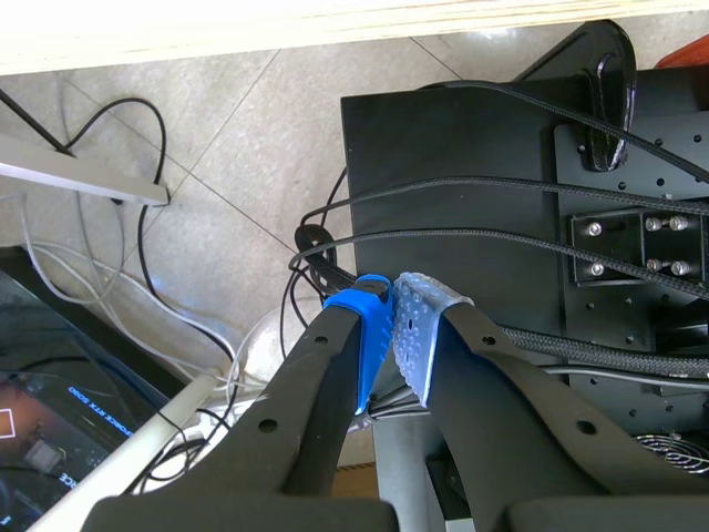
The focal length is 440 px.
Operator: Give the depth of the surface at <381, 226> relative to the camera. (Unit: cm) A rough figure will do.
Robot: 34 cm.
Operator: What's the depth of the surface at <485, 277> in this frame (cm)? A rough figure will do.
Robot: 35 cm.
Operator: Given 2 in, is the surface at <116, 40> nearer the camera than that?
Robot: No.
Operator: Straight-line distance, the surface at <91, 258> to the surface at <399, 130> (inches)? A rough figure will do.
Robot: 29 in.
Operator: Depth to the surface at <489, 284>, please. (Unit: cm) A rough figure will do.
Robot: 35 cm.
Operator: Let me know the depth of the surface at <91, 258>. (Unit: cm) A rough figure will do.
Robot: 82 cm.
